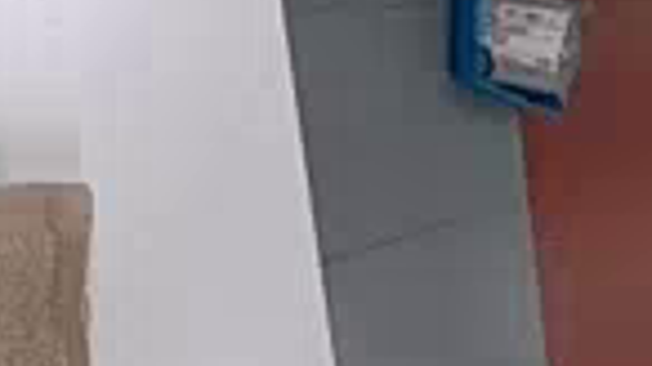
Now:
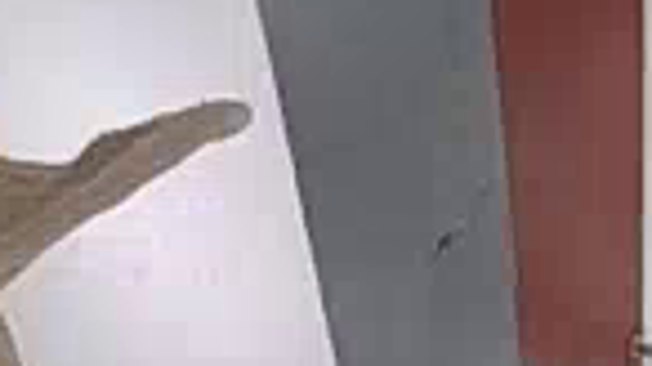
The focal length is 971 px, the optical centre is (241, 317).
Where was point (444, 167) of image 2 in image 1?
out of view
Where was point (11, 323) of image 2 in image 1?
out of view
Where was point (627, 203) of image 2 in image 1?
out of view
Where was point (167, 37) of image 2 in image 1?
out of view
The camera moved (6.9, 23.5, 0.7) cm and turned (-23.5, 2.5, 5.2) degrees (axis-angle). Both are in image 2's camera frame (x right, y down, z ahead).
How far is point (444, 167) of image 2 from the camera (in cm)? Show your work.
Match in image 1: out of view, so can't triangulate
Depth ≈ 224.4 cm
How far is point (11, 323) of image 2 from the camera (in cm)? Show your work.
Match in image 1: out of view, so can't triangulate
Depth ≈ 45.0 cm
